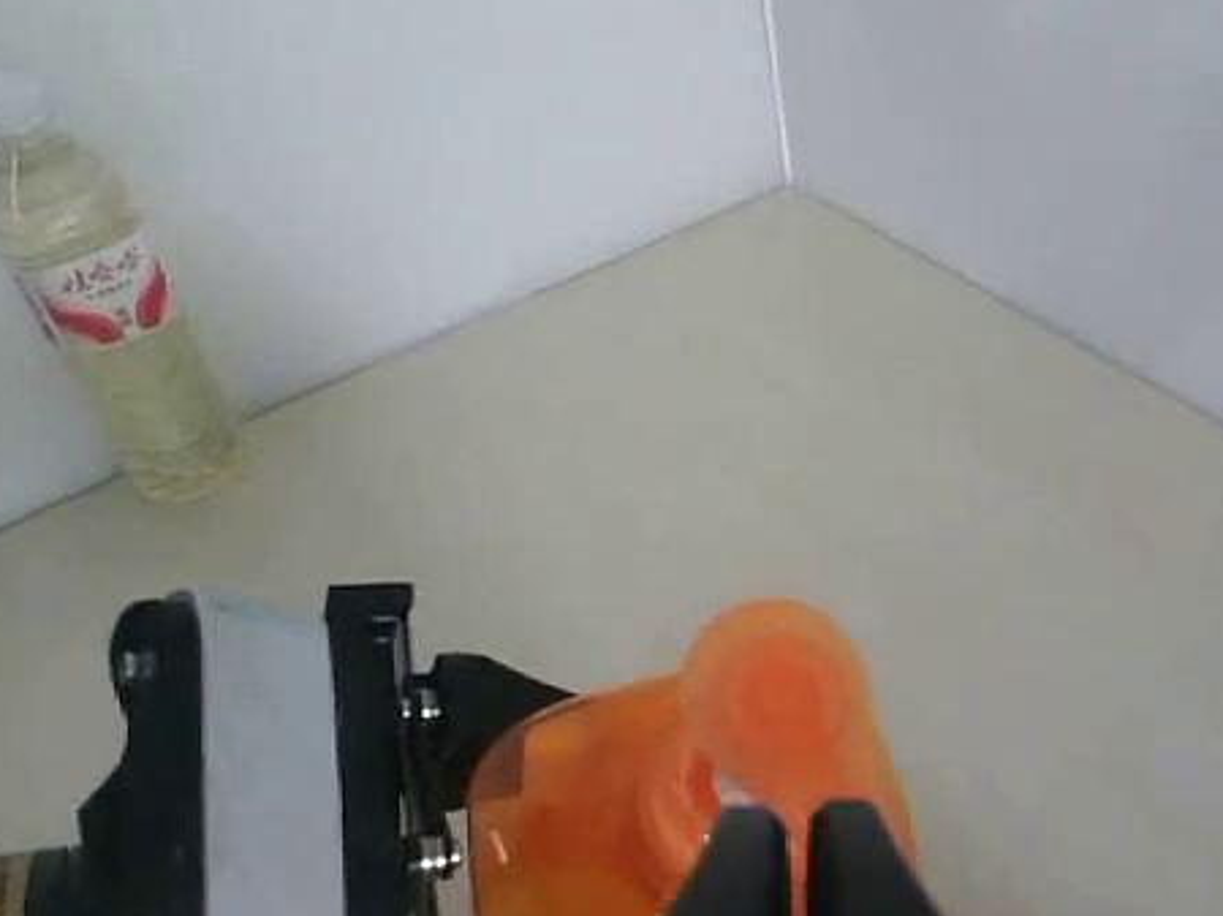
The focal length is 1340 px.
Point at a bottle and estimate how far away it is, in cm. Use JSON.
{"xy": [66, 226], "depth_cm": 63.1}
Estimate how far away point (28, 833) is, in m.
0.59
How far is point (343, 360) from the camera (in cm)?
80.7
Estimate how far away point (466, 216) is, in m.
0.80
